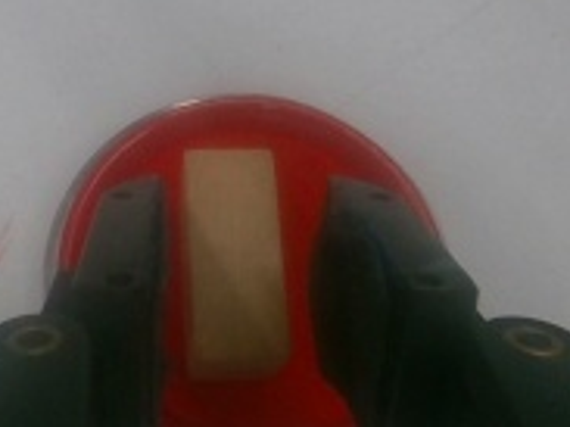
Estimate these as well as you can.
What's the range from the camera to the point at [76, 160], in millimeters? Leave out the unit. 147
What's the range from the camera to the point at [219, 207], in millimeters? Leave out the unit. 100
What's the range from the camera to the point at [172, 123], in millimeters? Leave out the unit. 139
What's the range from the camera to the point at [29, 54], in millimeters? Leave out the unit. 155
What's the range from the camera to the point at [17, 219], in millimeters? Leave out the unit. 140
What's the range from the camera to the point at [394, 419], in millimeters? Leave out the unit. 79
